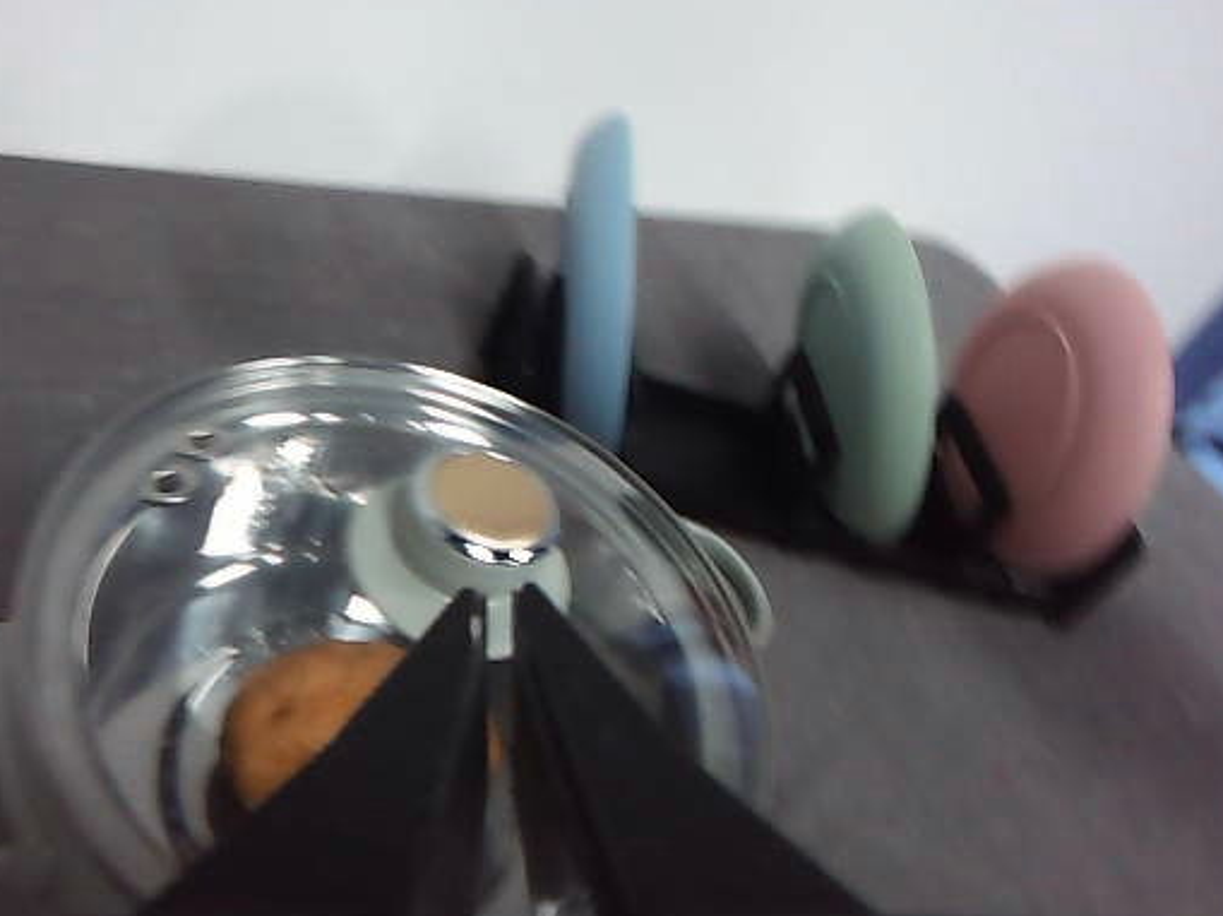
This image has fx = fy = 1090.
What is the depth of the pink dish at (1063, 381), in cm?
63.3
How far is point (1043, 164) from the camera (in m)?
1.13
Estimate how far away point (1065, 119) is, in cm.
108.6
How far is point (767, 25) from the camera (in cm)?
87.9
